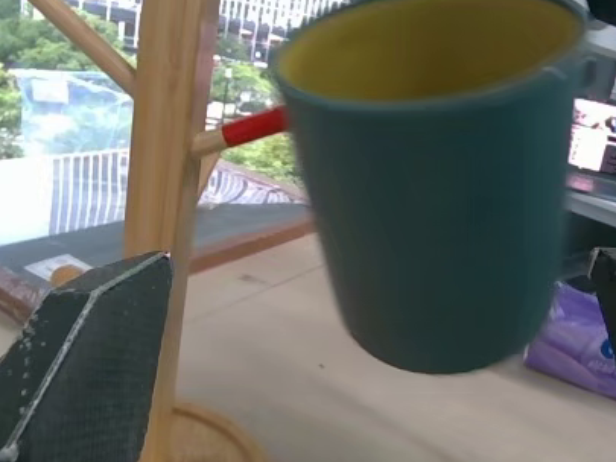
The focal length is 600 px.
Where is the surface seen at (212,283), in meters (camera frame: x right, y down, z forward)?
(-0.079, 0.043, 0.500)

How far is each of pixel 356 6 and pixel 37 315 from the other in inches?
5.61

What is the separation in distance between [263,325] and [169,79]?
0.278 meters

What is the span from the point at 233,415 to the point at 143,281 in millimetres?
266

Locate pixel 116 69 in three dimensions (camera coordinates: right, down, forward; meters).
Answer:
(-0.063, -0.054, 0.200)

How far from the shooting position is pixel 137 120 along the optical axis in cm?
19.7

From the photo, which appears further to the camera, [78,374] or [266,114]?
[266,114]

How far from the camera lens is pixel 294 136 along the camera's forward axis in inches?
6.68

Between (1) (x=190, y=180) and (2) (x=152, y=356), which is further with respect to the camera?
(1) (x=190, y=180)

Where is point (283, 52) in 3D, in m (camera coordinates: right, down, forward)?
(-0.007, -0.052, 0.176)

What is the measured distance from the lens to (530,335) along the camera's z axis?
18.2 centimetres

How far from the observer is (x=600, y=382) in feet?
1.381

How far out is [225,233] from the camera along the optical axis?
57.3cm

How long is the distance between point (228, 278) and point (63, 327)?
1.475ft

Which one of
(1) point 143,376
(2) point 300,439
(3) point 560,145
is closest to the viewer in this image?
(1) point 143,376

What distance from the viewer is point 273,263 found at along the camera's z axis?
21.96 inches

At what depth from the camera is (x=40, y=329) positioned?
0.229 ft

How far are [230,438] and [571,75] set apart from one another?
9.51 inches

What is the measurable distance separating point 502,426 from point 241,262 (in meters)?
0.276

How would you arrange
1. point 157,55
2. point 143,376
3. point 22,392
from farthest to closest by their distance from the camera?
1. point 157,55
2. point 143,376
3. point 22,392

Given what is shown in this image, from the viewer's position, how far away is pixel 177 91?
0.629 feet

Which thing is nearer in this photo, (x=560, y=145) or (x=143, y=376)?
(x=143, y=376)

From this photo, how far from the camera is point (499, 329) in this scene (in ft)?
0.568
